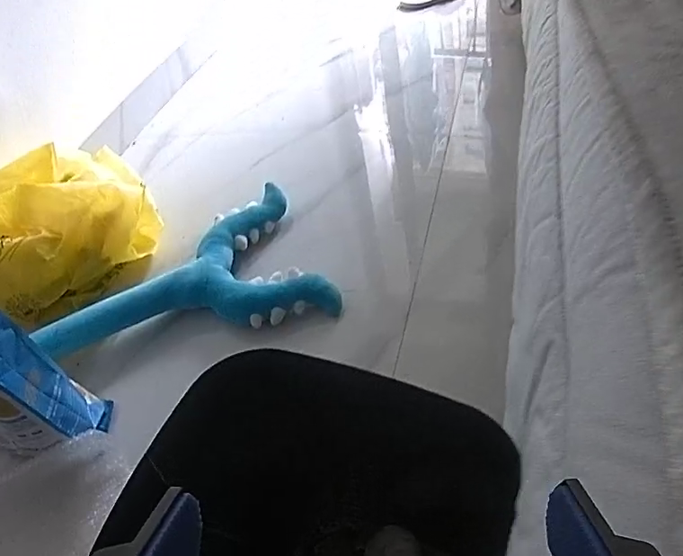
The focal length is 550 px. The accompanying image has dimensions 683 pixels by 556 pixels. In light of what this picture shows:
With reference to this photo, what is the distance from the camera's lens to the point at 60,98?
950 millimetres

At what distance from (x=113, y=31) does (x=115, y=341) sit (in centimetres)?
72.6

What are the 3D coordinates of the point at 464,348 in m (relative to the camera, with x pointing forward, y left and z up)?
(0.668, -0.151, -0.086)

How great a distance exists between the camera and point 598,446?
161 mm

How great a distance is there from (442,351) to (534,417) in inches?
17.33

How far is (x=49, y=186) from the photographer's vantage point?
77.9cm

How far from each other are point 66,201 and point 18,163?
126 millimetres

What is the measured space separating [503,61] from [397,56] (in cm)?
25.0

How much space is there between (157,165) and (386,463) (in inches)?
34.55

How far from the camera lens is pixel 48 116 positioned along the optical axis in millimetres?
928

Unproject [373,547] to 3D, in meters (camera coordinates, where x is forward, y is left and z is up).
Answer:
(0.480, -0.028, -0.255)

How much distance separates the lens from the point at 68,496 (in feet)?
1.977

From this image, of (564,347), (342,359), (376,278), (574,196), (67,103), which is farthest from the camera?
(67,103)

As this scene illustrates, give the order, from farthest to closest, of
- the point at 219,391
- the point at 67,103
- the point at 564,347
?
1. the point at 67,103
2. the point at 219,391
3. the point at 564,347

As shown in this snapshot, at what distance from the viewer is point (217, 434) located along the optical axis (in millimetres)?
357

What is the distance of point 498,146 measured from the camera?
945 mm

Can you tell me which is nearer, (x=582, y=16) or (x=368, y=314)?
(x=582, y=16)

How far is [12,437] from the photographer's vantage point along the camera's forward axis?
0.558 m

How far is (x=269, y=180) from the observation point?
38.12 inches

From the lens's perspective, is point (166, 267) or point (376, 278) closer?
point (376, 278)

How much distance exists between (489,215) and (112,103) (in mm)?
833

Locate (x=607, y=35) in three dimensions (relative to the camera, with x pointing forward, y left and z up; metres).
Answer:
(0.312, -0.172, 0.166)
